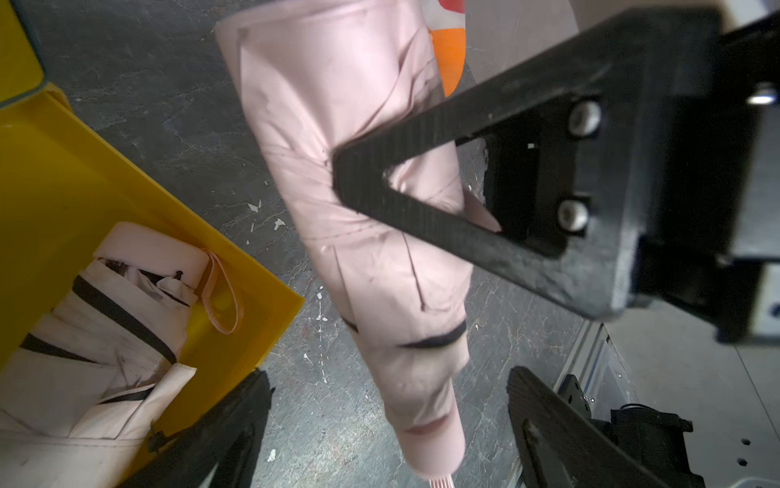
How far must I push the gripper forward so the fingertips line up with the pink umbrella at pixel (371, 296)? Tell me briefly. It's 0.8 cm.
how far do I still have to push forward to be even with the yellow drawer at pixel (84, 169)
Tell me briefly. Roughly 11.6 cm.
Are you pointing at the pink umbrella at pixel (371, 296) closely enough that the miss is under 5 cm? Yes
In the tool frame, what is the left/right and up/down move toward the yellow drawer at pixel (84, 169)? Tell me briefly. Move 20.1 cm to the left and 4.2 cm up.
